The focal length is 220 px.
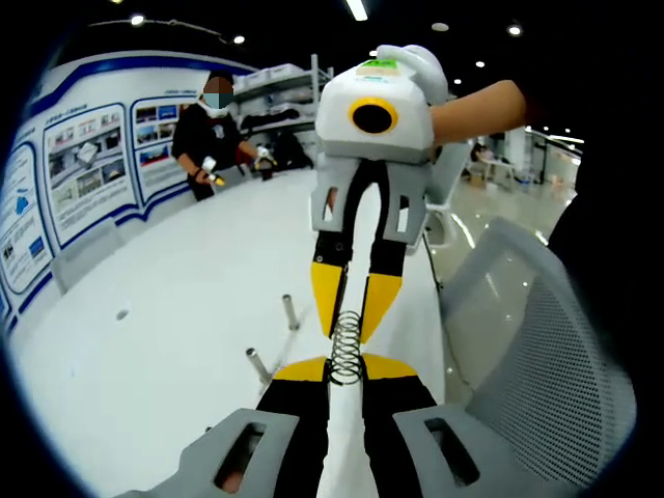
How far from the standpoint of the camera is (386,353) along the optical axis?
253mm

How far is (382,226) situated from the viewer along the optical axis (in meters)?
0.141

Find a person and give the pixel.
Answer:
(213,136)

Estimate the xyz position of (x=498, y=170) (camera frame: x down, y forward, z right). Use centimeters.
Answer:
(-196.9, 386.6, 377.6)

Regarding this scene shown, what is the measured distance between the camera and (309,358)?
253mm

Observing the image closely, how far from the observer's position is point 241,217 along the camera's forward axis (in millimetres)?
748

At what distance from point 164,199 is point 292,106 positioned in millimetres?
1726

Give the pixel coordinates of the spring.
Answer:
(344, 343)

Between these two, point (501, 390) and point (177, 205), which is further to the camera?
point (177, 205)

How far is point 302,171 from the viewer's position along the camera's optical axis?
5.211 ft

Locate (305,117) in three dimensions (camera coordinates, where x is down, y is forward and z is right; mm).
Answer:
(-1426, 1960, -332)

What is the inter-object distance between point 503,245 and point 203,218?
0.962 metres

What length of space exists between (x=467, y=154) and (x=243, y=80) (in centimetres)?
265.3

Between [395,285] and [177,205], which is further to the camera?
[177,205]

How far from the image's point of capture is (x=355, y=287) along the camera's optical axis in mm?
373

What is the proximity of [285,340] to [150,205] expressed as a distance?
7.527 feet

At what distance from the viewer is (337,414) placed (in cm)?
18.7

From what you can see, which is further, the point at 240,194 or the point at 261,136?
the point at 261,136

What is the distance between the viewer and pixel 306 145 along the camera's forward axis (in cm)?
239.8
